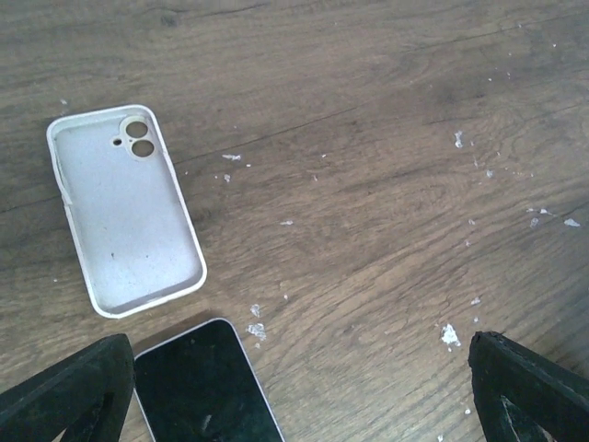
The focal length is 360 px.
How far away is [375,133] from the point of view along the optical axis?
346mm

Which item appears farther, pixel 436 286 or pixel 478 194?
pixel 478 194

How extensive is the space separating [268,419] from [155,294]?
113mm

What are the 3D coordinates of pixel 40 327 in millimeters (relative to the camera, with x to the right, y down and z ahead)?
(-164, 66, 228)

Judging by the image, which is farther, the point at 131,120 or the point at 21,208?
the point at 131,120

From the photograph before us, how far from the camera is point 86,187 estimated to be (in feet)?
0.84

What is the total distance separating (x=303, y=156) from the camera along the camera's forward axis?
31.7cm

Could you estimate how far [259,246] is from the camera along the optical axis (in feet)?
0.93

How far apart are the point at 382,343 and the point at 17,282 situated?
0.26 metres

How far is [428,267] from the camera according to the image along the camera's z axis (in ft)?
1.04

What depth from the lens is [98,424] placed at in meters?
0.08

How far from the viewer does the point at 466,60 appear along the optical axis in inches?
16.28

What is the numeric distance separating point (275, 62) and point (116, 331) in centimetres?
26.7

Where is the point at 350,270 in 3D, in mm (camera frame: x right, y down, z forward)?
(43, 38, 296)

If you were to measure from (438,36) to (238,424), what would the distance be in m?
0.44

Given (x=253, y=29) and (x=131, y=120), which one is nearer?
(x=131, y=120)

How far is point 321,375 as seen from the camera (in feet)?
0.87

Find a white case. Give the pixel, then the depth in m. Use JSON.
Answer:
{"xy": [130, 216], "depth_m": 0.259}
